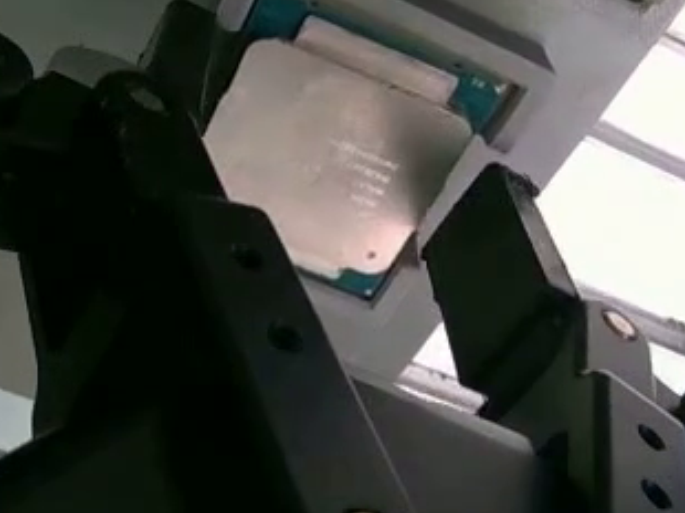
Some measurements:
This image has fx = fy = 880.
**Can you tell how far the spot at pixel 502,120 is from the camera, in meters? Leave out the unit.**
0.155

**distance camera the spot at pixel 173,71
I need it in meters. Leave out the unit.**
0.123

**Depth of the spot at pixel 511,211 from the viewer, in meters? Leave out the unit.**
0.140

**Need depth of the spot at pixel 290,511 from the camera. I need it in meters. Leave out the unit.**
0.064

